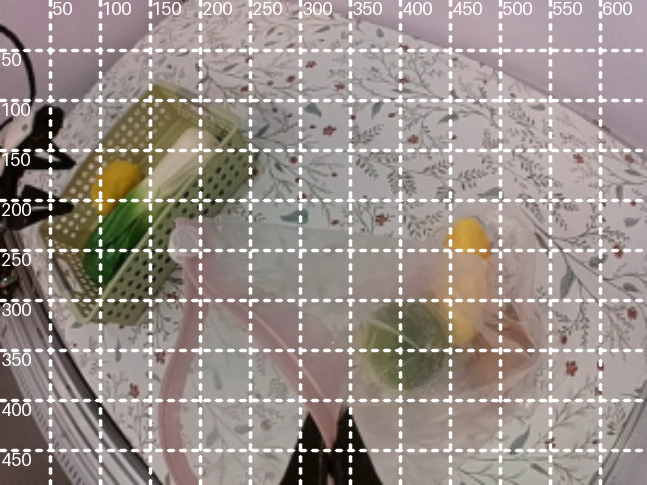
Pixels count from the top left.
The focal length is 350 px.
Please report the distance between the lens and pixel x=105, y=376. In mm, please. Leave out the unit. 367
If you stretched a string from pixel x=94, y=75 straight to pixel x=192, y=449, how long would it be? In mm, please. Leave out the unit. 841
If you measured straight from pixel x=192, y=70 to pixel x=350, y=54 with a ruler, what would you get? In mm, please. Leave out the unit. 288
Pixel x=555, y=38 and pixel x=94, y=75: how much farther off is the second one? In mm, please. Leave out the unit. 331
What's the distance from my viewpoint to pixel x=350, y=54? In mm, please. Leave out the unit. 476
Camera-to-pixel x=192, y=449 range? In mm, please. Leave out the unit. 315
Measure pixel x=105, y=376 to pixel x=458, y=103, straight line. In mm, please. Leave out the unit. 589
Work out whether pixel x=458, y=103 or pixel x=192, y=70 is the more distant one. pixel x=192, y=70
